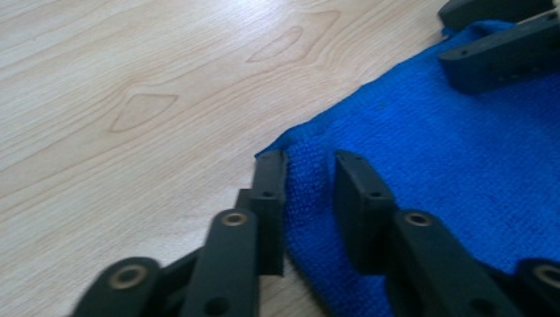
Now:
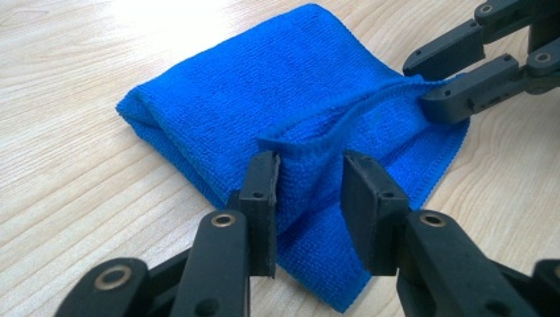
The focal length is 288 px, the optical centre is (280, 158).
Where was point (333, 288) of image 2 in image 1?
moved
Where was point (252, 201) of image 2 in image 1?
on the gripper
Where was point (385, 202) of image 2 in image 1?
on the gripper
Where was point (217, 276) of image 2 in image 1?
on the gripper
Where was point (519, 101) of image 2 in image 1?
out of view
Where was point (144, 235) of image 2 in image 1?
out of view
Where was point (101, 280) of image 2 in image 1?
on the gripper
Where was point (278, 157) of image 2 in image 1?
on the gripper
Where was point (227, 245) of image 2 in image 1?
on the gripper
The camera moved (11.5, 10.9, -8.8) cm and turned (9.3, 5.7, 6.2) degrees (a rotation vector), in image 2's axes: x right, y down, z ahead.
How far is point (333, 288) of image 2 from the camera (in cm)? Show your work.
Same point in image 1: it moved, so can't triangulate
Depth by eye ~ 9.8 cm
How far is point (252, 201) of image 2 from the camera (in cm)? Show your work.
Same point in image 1: it moves with the camera, so can't triangulate
Depth by eye ~ 7.2 cm
